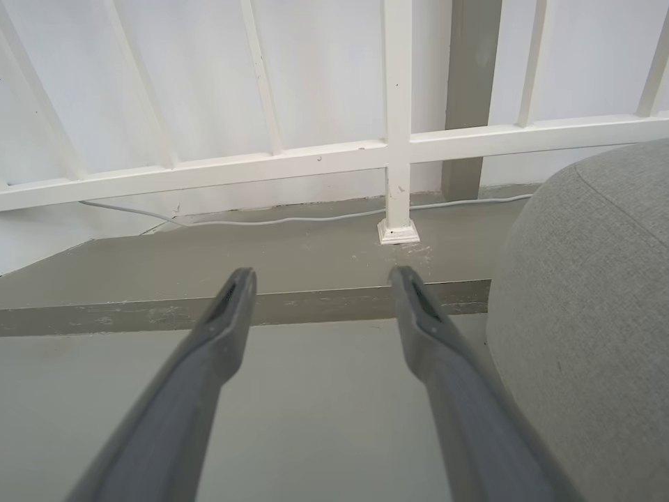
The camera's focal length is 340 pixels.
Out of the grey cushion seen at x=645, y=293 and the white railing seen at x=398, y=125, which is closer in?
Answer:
The grey cushion
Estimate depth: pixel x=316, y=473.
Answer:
39.4 cm
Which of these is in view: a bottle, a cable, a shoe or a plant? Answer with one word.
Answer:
Cable
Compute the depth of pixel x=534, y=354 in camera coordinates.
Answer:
28.3 cm
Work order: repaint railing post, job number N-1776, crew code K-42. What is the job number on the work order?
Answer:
The job number is N-1776.
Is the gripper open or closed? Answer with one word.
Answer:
Open
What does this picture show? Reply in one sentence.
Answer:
Two dark gripper fingers point toward a grey ledge with a white railing and a thin cable, next to a rounded grey fabric object.
